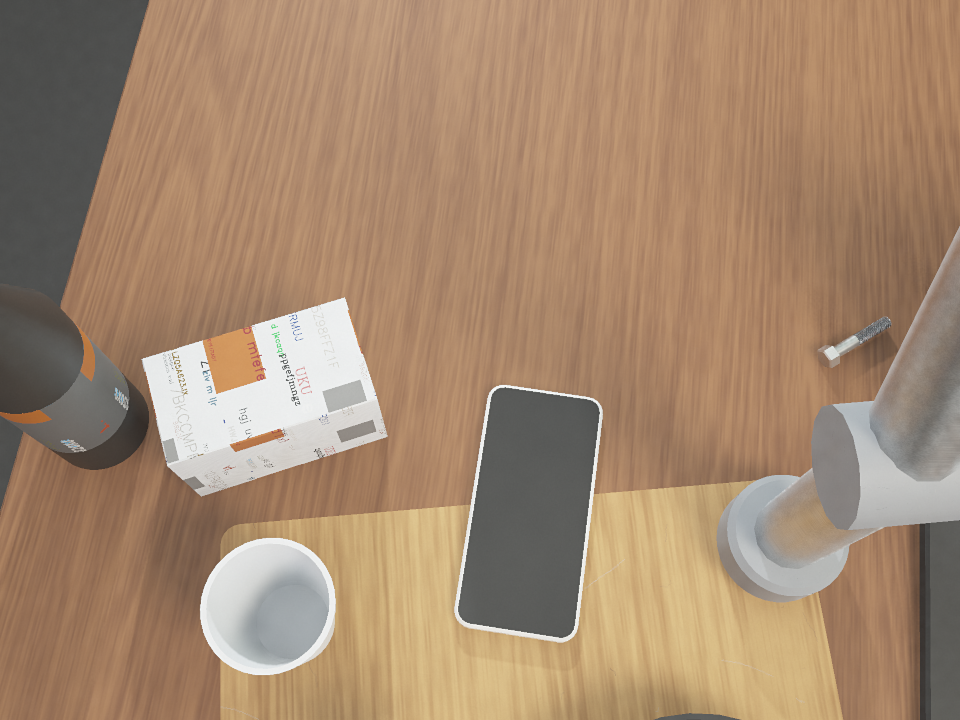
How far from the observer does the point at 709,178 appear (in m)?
0.701

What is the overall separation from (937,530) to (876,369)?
0.107 meters

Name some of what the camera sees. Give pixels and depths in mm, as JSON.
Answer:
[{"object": "box", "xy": [263, 398], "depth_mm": 565}, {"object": "bolt", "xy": [851, 342], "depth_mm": 650}]

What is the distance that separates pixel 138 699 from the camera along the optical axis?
582mm

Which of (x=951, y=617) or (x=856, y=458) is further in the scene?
(x=951, y=617)

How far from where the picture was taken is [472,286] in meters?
0.672

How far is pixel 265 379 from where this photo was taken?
0.569m

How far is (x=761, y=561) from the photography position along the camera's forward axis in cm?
57.7

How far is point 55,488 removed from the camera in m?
0.624

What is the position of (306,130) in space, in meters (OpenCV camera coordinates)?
(-0.120, -0.158, 0.712)

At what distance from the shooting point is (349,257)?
67.9cm

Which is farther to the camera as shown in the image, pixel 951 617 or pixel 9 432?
pixel 9 432

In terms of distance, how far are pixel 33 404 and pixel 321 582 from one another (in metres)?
0.173

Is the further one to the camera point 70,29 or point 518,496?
point 70,29

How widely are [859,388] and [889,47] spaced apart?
0.866 feet

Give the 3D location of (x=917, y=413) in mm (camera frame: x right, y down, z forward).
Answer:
(161, 20, 380)

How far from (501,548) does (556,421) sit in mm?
85

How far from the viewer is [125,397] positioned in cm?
59.5
